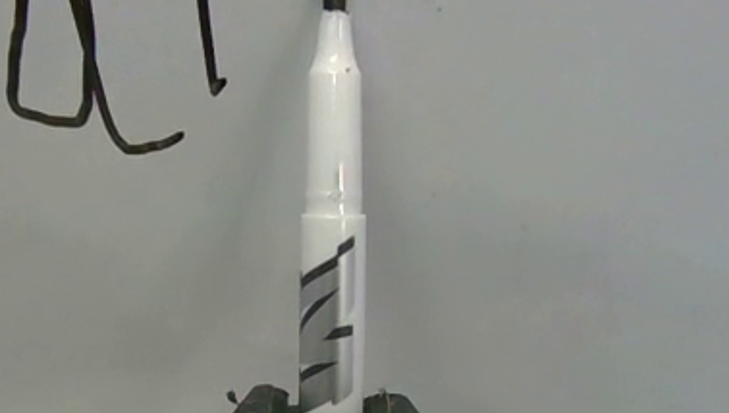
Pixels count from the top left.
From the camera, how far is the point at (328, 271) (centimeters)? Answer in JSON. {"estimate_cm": 12.0}
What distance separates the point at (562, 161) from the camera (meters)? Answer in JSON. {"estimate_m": 0.153}
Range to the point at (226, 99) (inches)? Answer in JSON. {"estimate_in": 5.3}
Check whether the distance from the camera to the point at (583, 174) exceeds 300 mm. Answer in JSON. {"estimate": false}
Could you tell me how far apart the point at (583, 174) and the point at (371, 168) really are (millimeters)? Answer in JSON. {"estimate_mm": 40}
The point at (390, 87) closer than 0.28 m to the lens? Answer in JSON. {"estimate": true}
